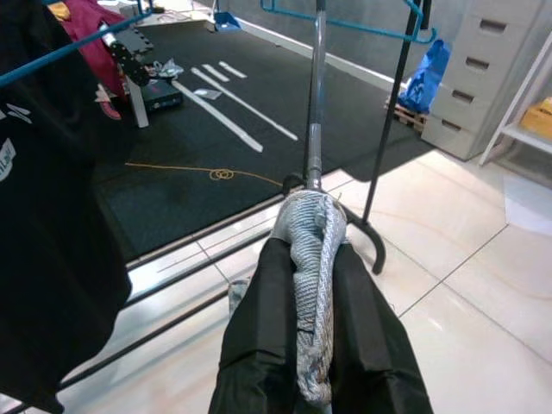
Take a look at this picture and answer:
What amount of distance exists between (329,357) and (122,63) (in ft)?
4.618

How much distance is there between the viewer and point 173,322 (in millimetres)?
811

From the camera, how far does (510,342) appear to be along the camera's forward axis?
3.086 feet

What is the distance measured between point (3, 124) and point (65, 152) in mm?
91

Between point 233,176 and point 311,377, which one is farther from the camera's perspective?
point 233,176

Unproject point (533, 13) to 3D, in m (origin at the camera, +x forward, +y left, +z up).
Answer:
(1.199, -0.875, 0.657)

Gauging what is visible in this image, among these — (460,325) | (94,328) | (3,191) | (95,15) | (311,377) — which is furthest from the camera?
(95,15)

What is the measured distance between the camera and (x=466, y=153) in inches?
62.51

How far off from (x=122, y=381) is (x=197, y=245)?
43.0 centimetres

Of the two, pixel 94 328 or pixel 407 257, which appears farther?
pixel 407 257

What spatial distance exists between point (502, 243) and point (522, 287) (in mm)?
187

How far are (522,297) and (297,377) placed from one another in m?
1.262

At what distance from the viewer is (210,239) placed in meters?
1.132

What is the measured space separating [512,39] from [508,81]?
0.161 metres

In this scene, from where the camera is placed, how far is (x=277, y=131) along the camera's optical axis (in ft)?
5.336

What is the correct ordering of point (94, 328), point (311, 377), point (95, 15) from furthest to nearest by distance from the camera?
point (95, 15), point (94, 328), point (311, 377)

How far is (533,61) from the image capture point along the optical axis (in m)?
1.379

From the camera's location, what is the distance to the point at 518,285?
1090 millimetres

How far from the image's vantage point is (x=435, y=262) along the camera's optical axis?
1.126 meters

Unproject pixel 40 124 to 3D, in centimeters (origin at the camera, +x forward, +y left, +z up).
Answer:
(43.5, 29.9, 10.0)

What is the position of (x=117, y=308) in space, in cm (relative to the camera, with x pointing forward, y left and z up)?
(72.0, 33.4, -21.5)

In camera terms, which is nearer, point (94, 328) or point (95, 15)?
point (94, 328)

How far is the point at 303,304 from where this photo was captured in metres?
0.073
